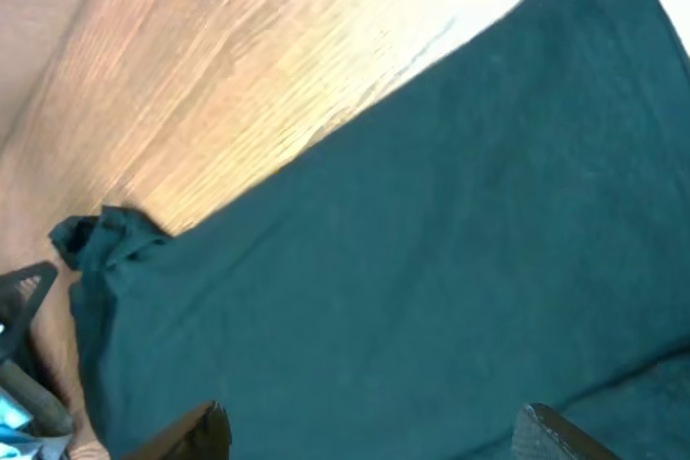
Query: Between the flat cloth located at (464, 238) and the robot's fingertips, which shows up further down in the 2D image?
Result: the robot's fingertips
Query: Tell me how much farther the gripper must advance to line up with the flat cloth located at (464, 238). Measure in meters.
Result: 0.180 m
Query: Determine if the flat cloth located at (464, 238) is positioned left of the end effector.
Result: no
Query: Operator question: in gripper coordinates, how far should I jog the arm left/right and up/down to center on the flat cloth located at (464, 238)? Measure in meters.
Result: right: 0.052 m, down: 0.037 m
